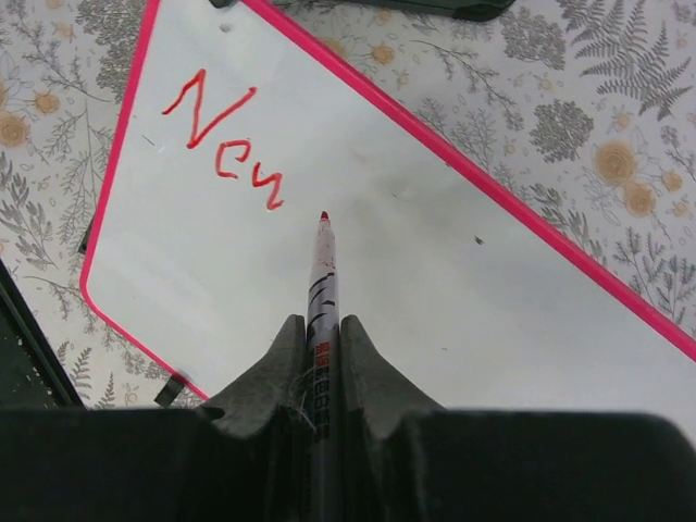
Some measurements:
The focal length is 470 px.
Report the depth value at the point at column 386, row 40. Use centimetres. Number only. 43.7
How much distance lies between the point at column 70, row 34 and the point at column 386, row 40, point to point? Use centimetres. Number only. 28.6
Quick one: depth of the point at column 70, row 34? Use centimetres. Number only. 40.9
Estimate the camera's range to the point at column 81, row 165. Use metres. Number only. 0.402
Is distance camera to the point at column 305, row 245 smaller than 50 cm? Yes
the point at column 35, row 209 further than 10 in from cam Yes
